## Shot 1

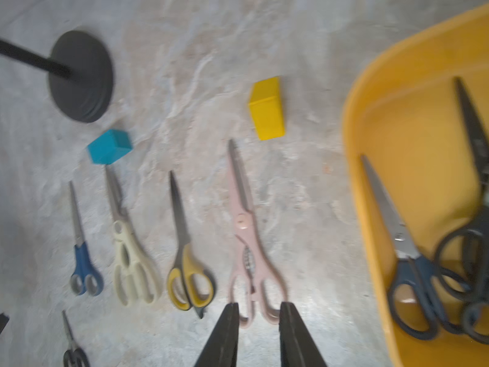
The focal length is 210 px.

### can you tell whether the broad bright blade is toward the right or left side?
right

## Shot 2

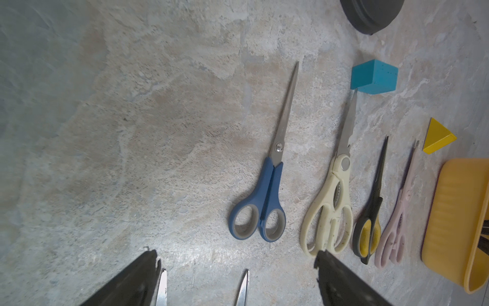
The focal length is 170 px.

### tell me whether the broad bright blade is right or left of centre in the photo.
right

